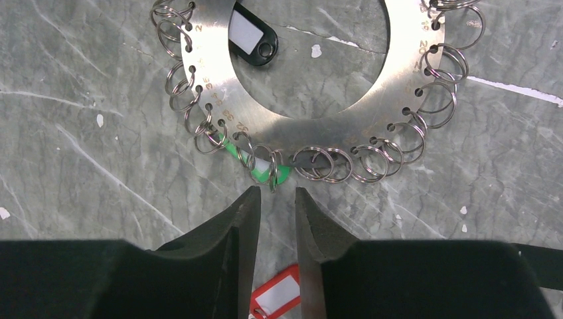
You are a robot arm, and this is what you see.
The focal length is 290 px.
The straight-line distance between the black tag at (249, 34) and the spot at (441, 115) is 4.5 inches.
Weighing the black tag at (249, 34) against the red tag at (279, 295) for camera distance, the nearer is the black tag.
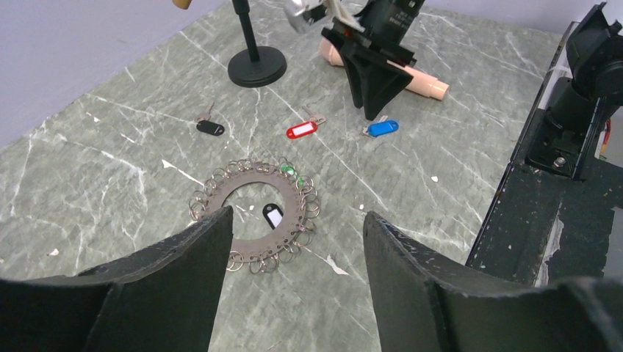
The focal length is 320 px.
The straight-line distance between the spot at (317, 88) and the green tag at (288, 170) is 7.3 inches.
Weighing the spot at (352, 205) against the spot at (272, 136) for camera distance, the nearer is the spot at (352, 205).
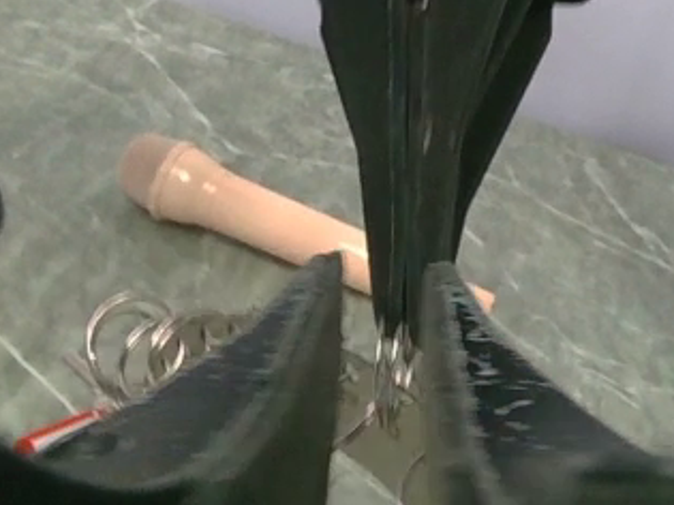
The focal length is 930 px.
The straight-line distance between the spot at (598, 345) and the long pink rod at (244, 210) is 8.8 inches.
Weighing the spot at (452, 13) against the long pink rod at (244, 210) for camera distance, the nearer is the spot at (452, 13).
